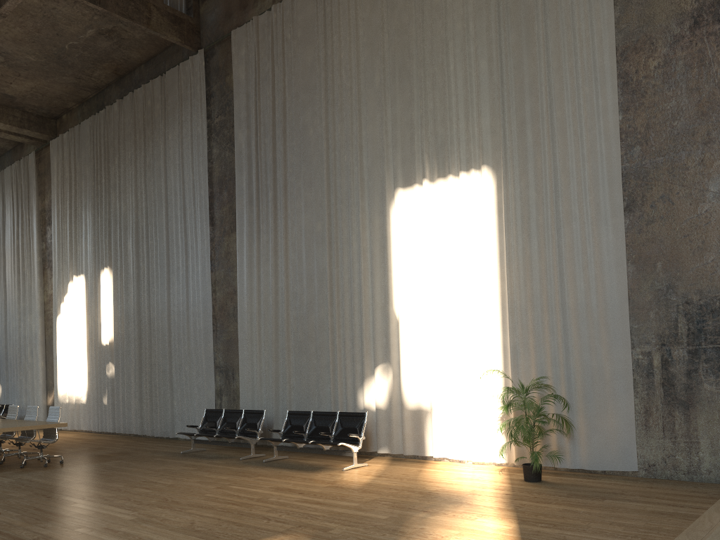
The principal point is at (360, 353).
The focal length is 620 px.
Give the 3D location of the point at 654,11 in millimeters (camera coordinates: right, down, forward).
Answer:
(3706, -4297, 7764)

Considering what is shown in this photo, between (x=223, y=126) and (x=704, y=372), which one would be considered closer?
(x=704, y=372)

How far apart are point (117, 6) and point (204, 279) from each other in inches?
223

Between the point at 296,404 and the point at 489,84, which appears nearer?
the point at 489,84

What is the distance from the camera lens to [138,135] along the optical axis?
15.4 metres

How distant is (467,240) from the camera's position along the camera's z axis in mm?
9302

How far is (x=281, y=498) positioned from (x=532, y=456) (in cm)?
309

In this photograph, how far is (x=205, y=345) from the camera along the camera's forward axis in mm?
13522

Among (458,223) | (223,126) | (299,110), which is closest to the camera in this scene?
(458,223)

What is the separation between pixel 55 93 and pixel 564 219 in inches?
592

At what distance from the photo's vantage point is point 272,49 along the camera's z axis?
39.8 ft

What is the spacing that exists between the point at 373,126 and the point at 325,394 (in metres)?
4.73

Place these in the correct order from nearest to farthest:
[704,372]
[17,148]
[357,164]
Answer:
[704,372], [357,164], [17,148]

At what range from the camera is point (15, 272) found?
20.2 metres

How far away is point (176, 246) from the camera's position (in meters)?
14.3

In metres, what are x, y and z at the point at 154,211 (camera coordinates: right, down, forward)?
(-4.94, -3.42, 14.85)

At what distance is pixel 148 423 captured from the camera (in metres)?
15.0

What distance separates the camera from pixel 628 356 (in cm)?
784

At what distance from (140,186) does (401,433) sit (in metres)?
9.60

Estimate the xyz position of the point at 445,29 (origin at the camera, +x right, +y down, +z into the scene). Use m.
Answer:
(1.32, -4.99, 9.53)

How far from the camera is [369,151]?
10.5 meters

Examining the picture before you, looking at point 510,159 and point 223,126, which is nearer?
point 510,159

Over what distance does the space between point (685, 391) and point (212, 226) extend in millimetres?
10003
